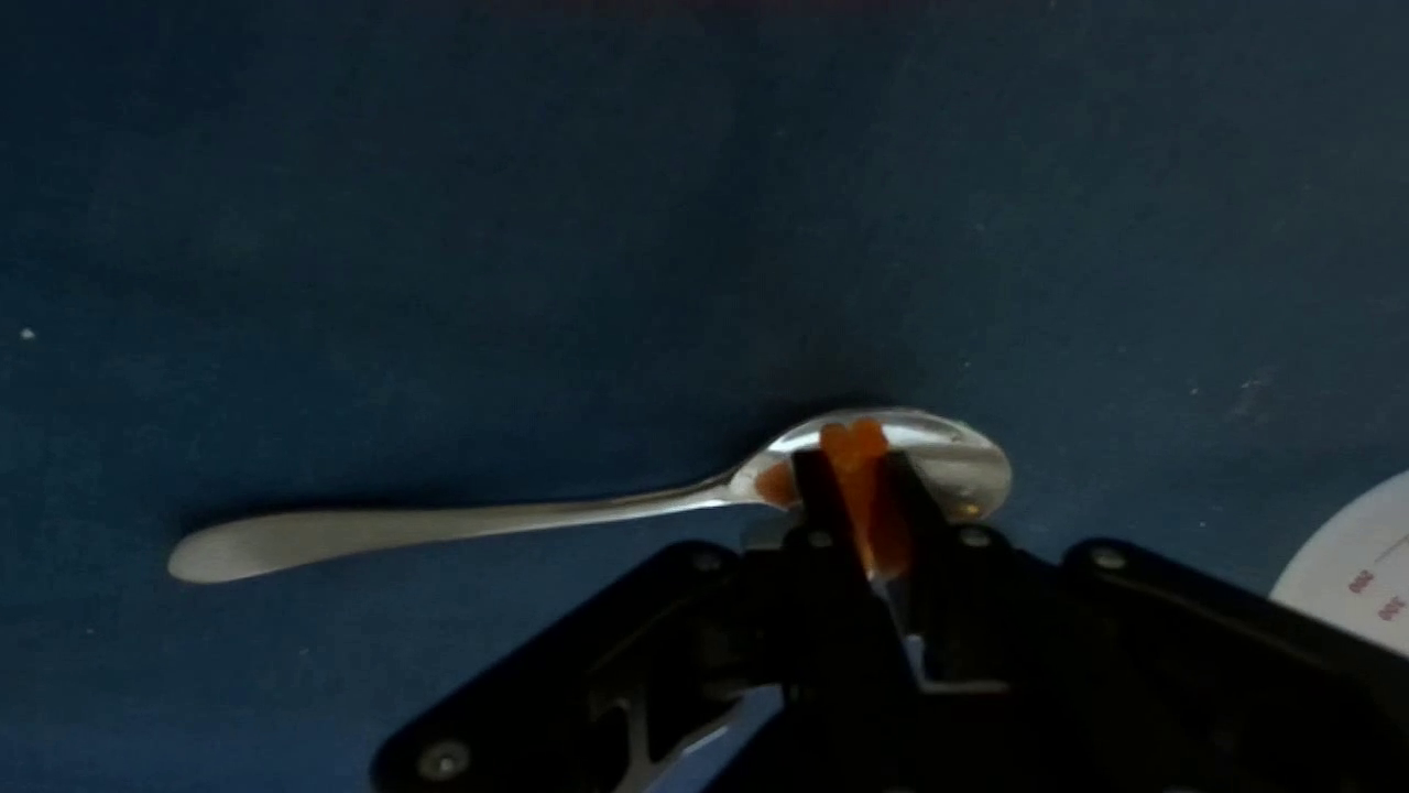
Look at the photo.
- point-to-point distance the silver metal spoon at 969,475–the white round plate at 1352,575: 11.4 centimetres
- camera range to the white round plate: 20.9 centimetres
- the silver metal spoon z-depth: 18.3 centimetres
